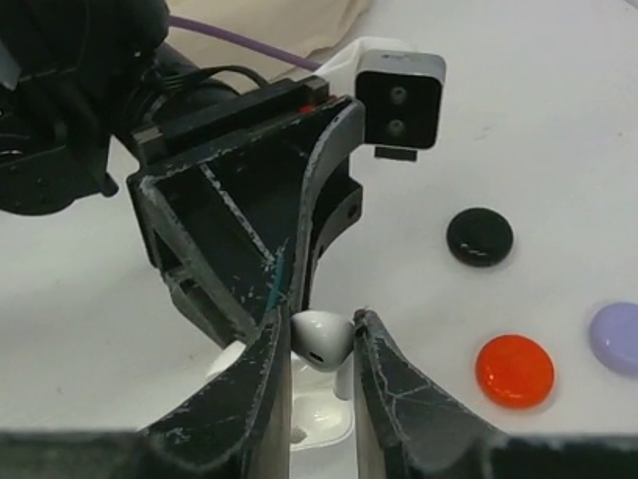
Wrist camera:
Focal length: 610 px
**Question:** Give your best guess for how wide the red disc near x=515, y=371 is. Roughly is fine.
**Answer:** Approximately 5 centimeters.

